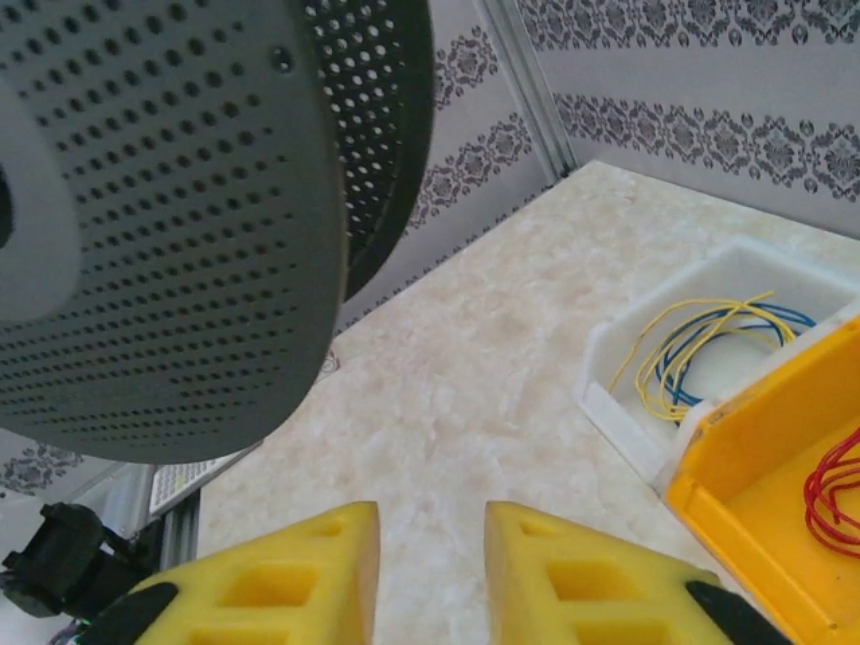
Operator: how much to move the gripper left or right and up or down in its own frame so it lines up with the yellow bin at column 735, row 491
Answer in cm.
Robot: right: 20.2 cm / down: 17.5 cm
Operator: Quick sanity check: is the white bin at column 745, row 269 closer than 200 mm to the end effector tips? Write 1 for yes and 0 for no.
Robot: 0
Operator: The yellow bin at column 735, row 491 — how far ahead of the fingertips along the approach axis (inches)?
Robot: approximately 7.7 in
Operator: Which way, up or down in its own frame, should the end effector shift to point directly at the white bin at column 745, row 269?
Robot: down
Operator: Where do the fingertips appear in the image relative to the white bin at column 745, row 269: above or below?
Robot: below
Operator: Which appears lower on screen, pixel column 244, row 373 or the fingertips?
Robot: the fingertips
